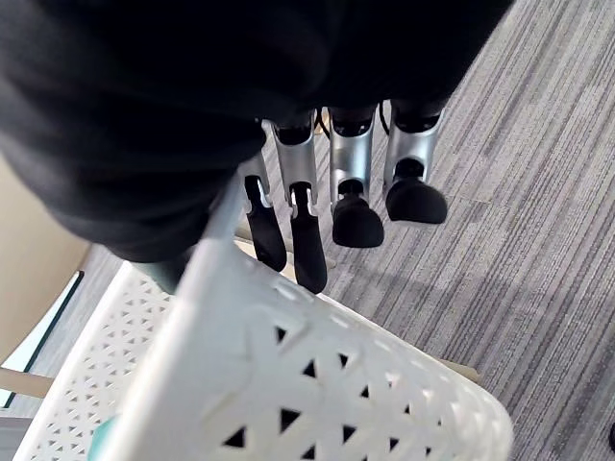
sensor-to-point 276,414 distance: 3.1 inches
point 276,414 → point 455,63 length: 3.8 inches
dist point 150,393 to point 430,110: 4.6 inches
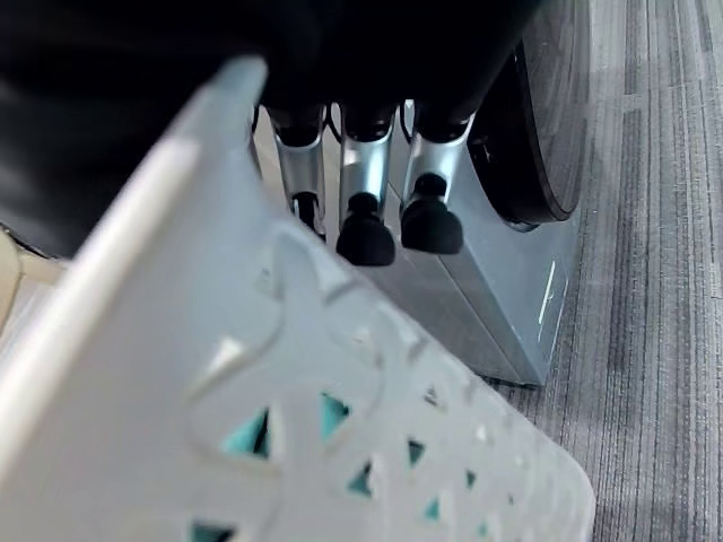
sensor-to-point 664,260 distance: 21.3 inches
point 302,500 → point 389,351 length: 1.6 inches
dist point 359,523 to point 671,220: 28.4 inches
